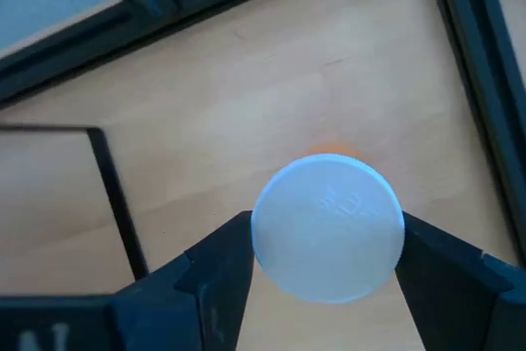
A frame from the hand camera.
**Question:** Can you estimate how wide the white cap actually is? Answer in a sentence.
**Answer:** The white cap measures 44 mm across.

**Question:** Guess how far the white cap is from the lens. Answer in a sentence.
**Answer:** The picture puts the white cap at a depth of 92 mm.

